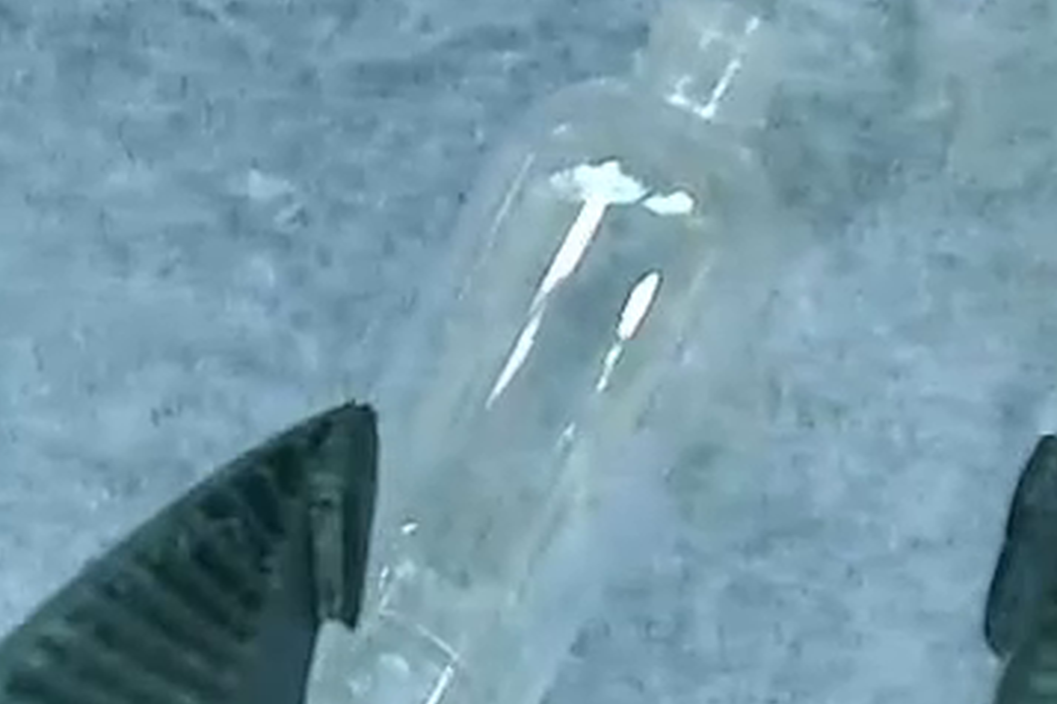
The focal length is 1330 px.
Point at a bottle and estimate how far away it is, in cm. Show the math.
Pixel: (590, 241)
Edges: (408, 331), (637, 420)
Span in the image = sqrt((637 - 408)**2 + (420 - 331)**2) = 246 px
Actual span ~ 3.8 cm
Depth = focal length * actual span / span in the image = 1330 * 3.8 / 246 = 20.5 cm
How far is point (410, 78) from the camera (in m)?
0.209
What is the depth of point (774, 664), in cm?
19.6
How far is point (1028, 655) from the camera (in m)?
0.097
